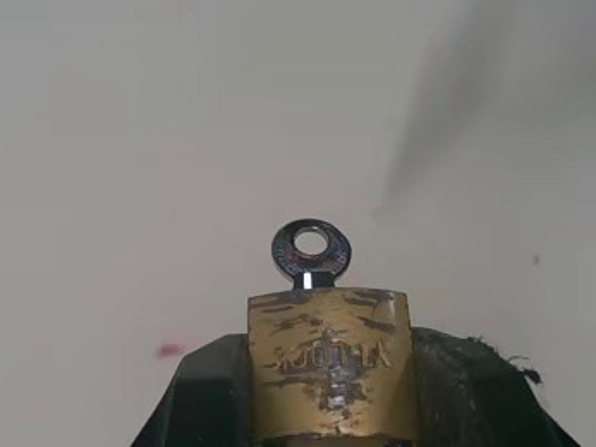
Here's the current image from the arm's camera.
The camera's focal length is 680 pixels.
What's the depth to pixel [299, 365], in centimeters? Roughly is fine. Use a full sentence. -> Pixel [299, 365] lies at roughly 9 cm from the camera.
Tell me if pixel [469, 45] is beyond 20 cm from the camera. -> Yes
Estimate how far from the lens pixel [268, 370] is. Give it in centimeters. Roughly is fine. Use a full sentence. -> Looking through the camera, pixel [268, 370] is about 9 cm away.
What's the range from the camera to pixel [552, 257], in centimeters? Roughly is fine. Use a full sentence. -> The camera sees pixel [552, 257] at a depth of 17 cm.
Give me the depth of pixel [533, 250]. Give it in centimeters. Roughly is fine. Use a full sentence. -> The distance between the lens and pixel [533, 250] is 17 cm.
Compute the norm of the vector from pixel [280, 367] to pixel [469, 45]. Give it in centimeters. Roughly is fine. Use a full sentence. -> In the real scene, pixel [280, 367] and pixel [469, 45] are separated by 18 cm, point to point.
